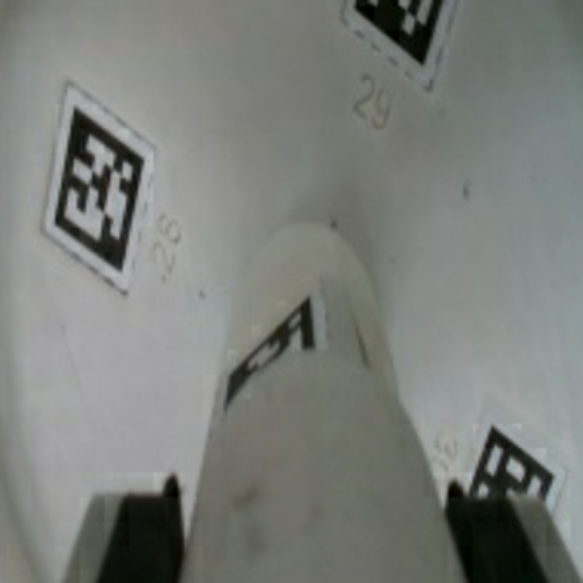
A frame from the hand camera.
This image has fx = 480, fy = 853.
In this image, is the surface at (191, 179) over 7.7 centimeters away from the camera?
Yes.
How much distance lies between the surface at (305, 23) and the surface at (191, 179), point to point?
I get 4 centimeters.
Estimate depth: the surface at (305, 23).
Roughly 12 centimeters.
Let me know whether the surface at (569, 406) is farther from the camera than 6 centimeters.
Yes.
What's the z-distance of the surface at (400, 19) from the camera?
It's about 12 centimeters away.
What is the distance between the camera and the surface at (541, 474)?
Depth: 14 centimeters.
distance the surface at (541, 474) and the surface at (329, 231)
Roughly 7 centimeters.
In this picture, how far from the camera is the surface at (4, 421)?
I'd estimate 14 centimeters.
